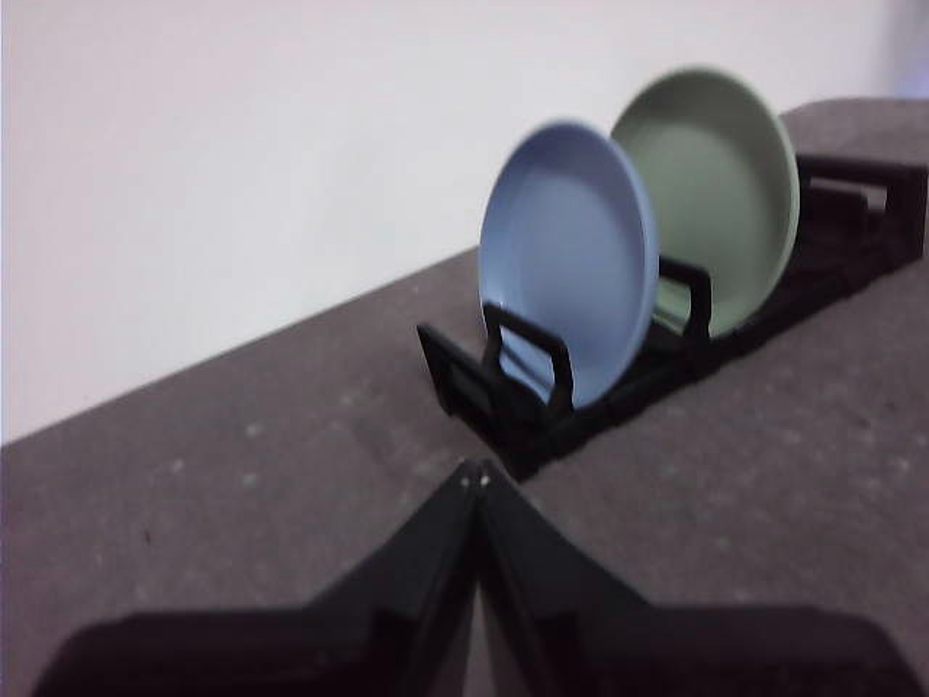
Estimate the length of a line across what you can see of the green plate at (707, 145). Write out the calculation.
Real span ~ 17.9 cm
Opposite edges: (673, 73), (767, 297)
Apparent span = sqrt((767 - 673)**2 + (297 - 73)**2) = 243 px
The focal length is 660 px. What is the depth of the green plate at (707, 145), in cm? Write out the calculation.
Depth = focal length * real span / apparent span = 660 * 17.9 / 243 = 48.6 cm
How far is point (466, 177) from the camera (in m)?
0.796
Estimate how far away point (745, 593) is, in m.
0.314
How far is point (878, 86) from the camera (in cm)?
109.1
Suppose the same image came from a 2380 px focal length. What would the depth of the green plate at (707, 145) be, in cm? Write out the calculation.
Depth = focal length * real span / apparent span = 2380 * 17.9 / 243 = 175.3 cm
